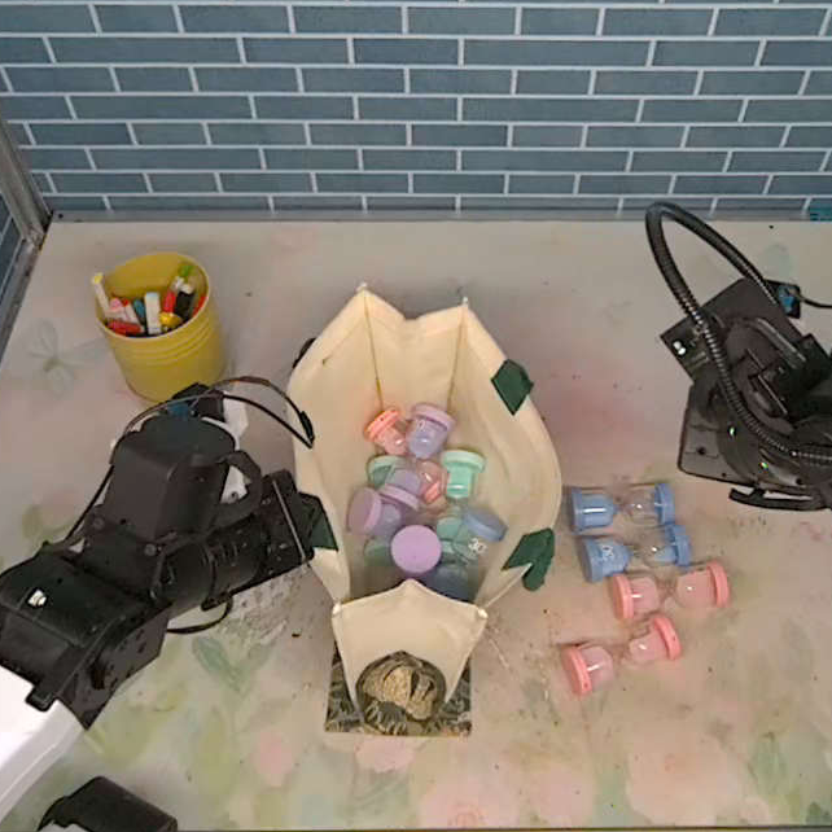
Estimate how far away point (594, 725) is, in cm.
84.0
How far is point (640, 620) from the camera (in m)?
0.883
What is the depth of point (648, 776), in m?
0.816
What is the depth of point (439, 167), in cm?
122.1
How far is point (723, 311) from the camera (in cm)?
55.3
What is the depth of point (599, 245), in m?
1.212
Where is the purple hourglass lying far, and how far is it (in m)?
(433, 424), 0.946 m
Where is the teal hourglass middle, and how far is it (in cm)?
(463, 464), 91.8 cm
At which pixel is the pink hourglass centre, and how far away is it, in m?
(382, 428), 0.961 m
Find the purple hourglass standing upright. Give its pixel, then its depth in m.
(415, 548), 0.837 m
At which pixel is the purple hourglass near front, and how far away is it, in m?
(368, 509), 0.874 m
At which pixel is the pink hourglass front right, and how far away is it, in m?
(701, 582), 0.895 m
